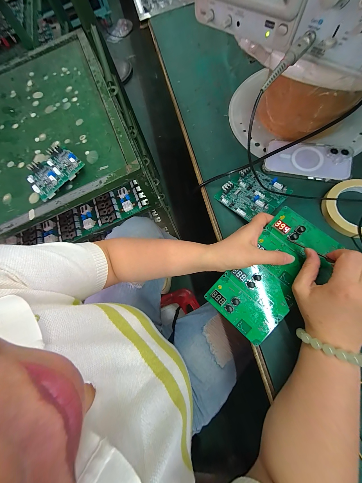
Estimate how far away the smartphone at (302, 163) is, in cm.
34.8
